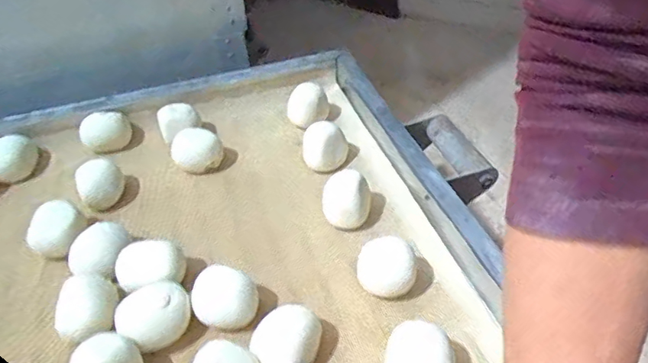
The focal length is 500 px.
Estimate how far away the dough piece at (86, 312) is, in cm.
42.1
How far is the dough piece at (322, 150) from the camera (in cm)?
56.7
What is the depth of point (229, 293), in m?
0.41
